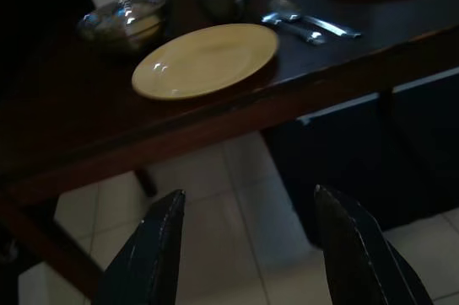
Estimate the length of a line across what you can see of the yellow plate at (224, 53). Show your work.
Actual span: about 20.5 cm
Opposite edges: (133, 86), (276, 35)
Apparent span = sqrt((276 - 133)^2 + (86 - 35)^2) = 152 px
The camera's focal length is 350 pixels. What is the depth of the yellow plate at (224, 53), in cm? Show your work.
Depth = focal length * actual span / apparent span = 350 * 20.5 / 152 = 47.2 cm
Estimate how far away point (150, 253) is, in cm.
7.2
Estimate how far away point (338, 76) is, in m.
0.420
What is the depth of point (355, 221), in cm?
8.3
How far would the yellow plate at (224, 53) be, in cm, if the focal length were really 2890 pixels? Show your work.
Depth = focal length * actual span / apparent span = 2890 * 20.5 / 152 = 389.8 cm
